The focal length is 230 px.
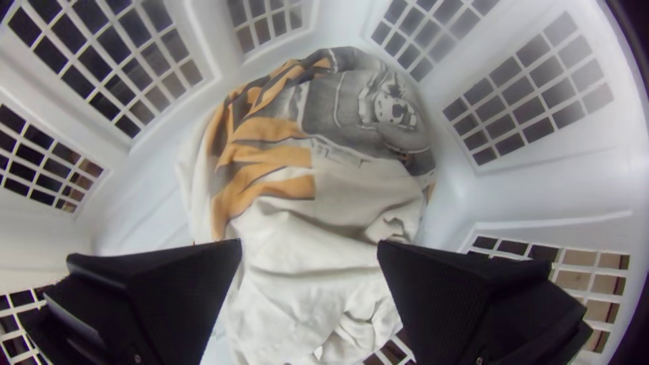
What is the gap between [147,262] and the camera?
0.165 ft

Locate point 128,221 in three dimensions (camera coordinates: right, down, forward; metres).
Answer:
(-0.192, 0.037, 0.194)

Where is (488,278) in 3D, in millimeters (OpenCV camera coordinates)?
(44, 22, 41)

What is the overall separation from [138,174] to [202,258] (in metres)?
0.195

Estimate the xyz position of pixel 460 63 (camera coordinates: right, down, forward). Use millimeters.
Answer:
(140, -114, 158)

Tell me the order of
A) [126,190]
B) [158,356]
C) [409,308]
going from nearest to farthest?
[158,356] < [409,308] < [126,190]

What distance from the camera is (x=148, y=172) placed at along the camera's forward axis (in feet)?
0.669

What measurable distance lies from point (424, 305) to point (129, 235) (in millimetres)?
264

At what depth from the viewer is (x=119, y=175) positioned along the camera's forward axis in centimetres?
19.4

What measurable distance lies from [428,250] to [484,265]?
0.085 feet

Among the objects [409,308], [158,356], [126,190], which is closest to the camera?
[158,356]

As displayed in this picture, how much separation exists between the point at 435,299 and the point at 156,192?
245 mm

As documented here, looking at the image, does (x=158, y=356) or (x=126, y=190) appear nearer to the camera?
(x=158, y=356)

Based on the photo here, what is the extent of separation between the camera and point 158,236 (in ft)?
0.650

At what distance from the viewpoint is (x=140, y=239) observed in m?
0.194

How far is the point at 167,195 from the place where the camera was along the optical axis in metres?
0.206

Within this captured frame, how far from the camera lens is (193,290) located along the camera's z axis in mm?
66

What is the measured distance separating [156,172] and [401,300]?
0.787ft

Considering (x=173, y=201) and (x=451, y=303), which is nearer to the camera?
(x=451, y=303)

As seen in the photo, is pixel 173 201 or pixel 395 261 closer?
pixel 395 261

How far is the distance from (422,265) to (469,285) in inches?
1.00

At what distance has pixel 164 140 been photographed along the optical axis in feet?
0.686

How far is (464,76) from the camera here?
0.164 meters
